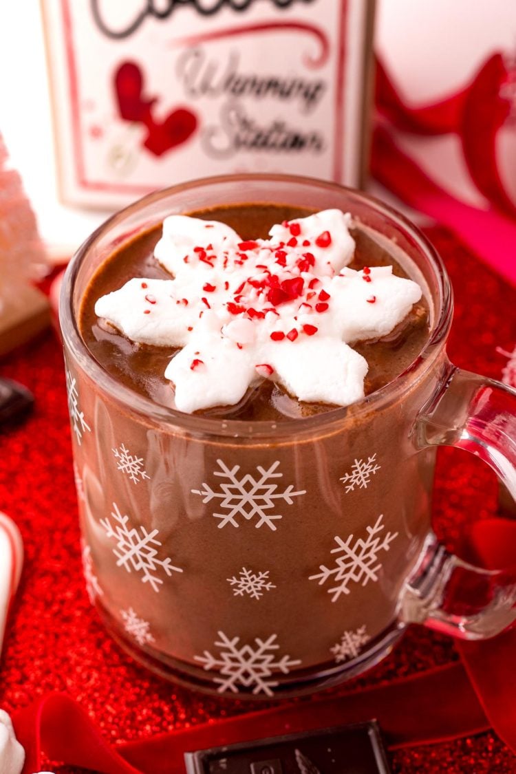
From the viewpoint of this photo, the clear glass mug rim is 34.0 centimeters away.
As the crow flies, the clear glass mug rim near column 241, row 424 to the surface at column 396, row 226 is 8.4 centimeters.
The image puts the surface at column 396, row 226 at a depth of 39.7 centimeters.
